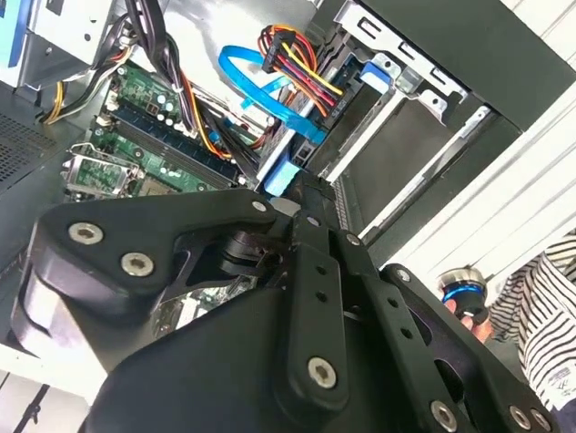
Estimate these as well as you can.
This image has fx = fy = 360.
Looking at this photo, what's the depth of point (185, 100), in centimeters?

It's 29.5 cm away.

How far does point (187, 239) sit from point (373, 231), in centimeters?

~17.4 cm

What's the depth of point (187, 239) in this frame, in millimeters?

Maybe 90 mm.

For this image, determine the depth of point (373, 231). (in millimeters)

Estimated at 243 mm.

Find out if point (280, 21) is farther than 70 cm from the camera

No.

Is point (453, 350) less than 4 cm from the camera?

No.

